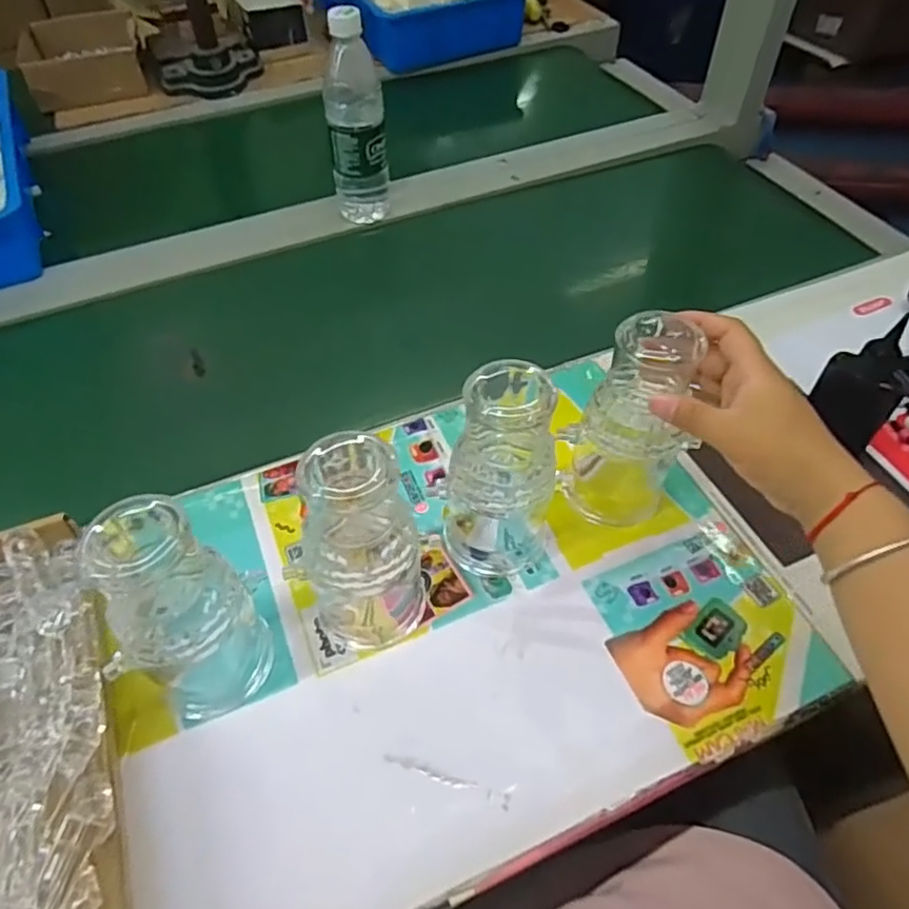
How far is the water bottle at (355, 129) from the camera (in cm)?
73.1
